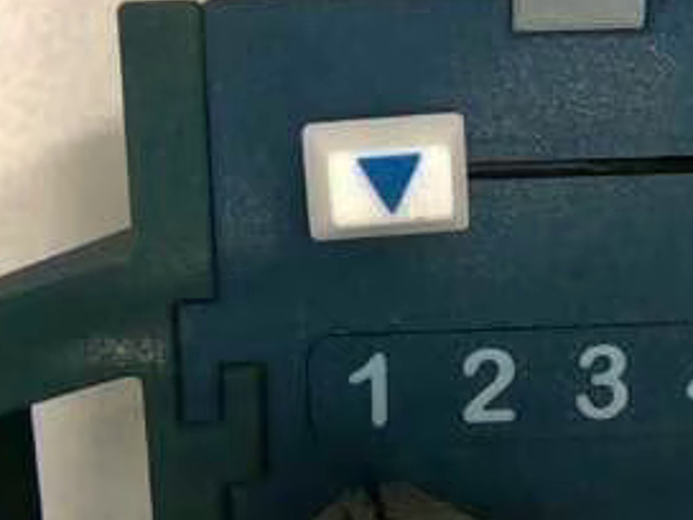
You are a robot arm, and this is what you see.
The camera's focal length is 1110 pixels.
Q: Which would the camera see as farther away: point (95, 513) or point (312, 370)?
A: point (95, 513)
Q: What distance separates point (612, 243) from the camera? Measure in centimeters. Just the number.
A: 14.2
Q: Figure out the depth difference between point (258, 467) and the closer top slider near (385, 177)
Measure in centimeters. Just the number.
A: 2.1
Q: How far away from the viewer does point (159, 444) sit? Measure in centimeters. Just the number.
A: 14.4
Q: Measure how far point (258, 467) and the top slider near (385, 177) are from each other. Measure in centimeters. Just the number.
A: 4.5
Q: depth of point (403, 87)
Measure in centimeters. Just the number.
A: 13.8
